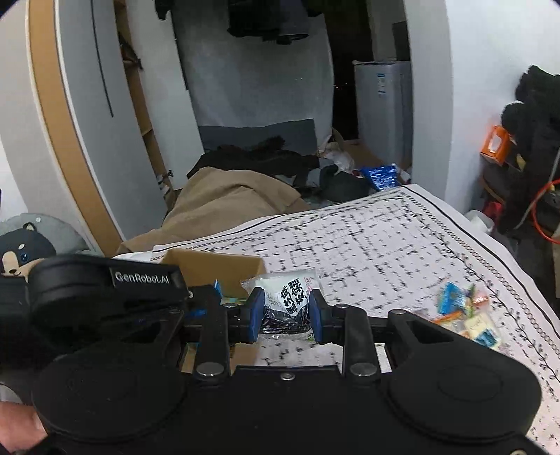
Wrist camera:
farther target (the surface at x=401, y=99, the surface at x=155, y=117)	surface at x=155, y=117
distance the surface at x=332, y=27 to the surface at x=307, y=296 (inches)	83
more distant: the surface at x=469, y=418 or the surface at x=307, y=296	surface at x=307, y=296
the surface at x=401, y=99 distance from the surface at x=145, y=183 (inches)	57
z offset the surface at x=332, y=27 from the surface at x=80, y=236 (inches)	33
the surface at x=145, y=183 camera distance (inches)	50
